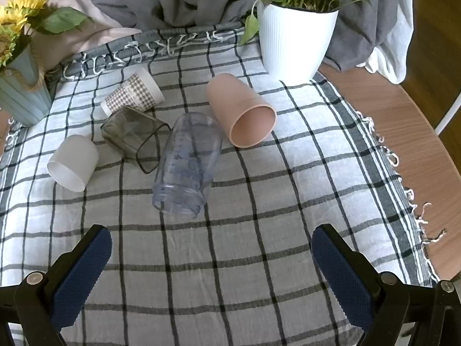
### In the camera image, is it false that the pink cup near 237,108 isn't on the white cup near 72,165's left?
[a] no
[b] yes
[a]

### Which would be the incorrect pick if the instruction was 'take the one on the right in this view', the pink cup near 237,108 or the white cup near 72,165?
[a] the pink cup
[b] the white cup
[b]

